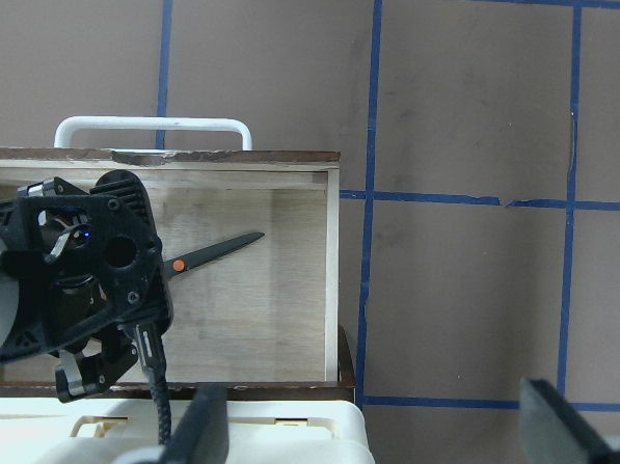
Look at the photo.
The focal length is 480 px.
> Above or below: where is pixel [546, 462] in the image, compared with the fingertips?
below
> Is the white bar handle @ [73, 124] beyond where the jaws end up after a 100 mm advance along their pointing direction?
yes
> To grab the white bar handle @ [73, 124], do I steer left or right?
left
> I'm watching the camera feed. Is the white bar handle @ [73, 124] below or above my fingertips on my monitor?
above
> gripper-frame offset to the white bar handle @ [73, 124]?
left by 239 mm; up by 113 mm; forward by 266 mm
